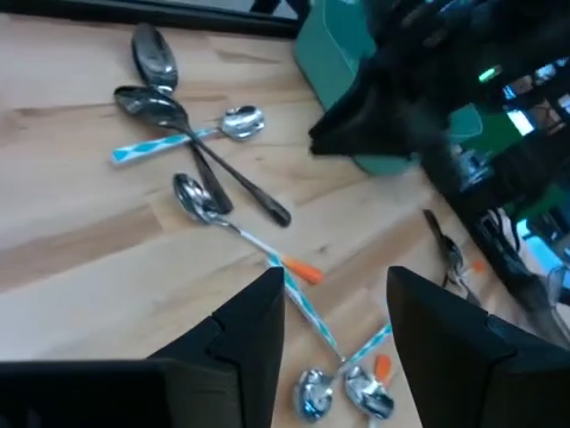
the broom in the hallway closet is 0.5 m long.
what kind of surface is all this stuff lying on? it's lying on a light wooden tabletop.
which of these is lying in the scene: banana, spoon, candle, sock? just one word spoon
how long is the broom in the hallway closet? 0.5 m
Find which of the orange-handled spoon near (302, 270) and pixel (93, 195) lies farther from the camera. orange-handled spoon near (302, 270)
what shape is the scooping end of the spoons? a rounded oval
